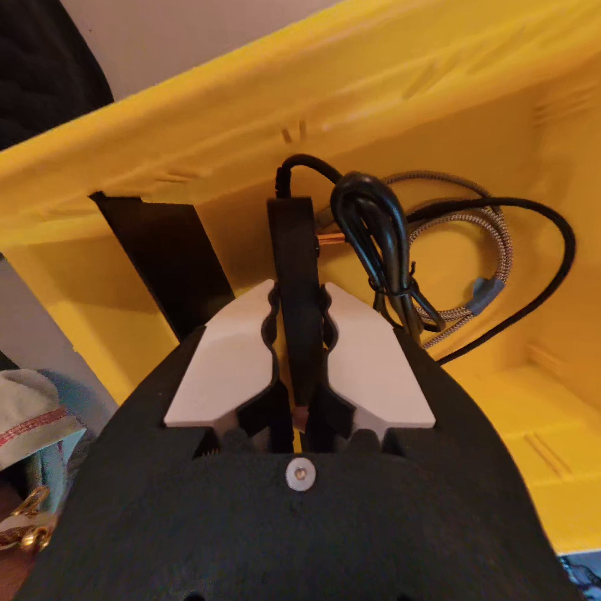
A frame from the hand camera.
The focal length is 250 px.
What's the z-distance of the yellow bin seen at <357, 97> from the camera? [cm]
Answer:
about 7.9 cm
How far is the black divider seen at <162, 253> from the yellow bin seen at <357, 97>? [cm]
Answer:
about 9.5 cm
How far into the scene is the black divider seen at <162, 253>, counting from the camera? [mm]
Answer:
about 111 mm
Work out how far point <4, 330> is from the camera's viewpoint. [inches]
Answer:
about 7.6 in
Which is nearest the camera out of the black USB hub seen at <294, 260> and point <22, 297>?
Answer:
the black USB hub seen at <294, 260>
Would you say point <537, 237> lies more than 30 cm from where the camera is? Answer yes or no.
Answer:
no
